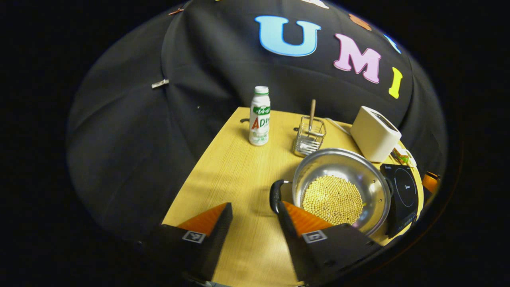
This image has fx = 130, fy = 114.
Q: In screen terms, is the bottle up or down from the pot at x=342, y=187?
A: Up
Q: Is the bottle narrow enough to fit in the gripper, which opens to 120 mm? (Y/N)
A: Y
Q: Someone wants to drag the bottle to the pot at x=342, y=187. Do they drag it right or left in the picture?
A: Right
